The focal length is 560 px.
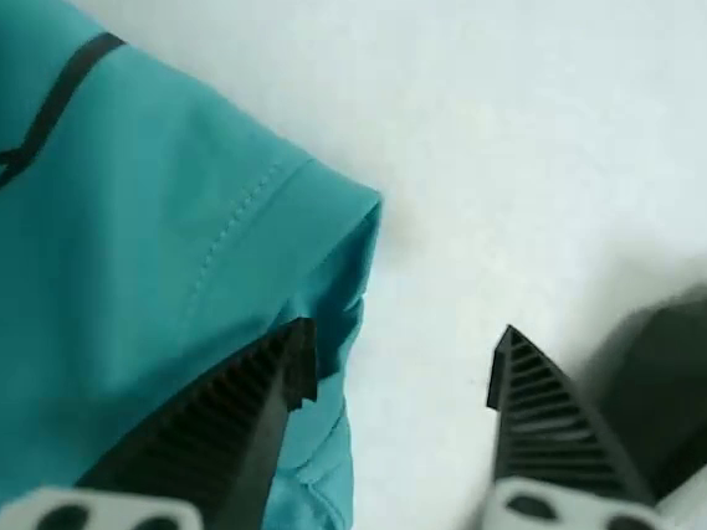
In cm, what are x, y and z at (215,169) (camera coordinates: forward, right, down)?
(12.9, -3.2, -2.2)

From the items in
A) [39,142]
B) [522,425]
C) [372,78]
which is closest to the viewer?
[522,425]

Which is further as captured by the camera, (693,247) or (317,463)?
(693,247)

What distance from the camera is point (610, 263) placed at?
0.169 meters

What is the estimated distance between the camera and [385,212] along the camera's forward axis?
0.155 metres

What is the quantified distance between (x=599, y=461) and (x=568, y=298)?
87mm

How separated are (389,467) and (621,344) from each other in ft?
0.259

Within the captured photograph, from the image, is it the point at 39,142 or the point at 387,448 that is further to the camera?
the point at 387,448

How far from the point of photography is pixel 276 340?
0.390 feet

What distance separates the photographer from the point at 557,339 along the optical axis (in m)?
0.166

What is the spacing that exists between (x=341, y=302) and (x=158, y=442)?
0.210 ft

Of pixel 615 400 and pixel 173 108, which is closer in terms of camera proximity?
pixel 173 108

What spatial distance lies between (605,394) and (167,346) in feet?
0.400

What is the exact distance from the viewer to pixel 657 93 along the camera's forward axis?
16.9 centimetres

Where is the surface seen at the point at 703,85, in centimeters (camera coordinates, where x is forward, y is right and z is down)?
(17.2, 10.7, -5.5)

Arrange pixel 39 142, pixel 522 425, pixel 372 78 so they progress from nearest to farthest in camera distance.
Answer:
1. pixel 522 425
2. pixel 39 142
3. pixel 372 78

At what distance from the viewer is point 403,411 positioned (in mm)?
158

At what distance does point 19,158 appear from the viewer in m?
0.124

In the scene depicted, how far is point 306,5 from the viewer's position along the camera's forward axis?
0.487 ft

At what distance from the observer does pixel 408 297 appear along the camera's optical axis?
15.7cm

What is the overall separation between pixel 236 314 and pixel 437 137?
75mm

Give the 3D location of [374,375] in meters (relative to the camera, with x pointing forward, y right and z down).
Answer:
(0.156, 0.006, 0.031)

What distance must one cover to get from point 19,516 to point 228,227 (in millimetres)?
72
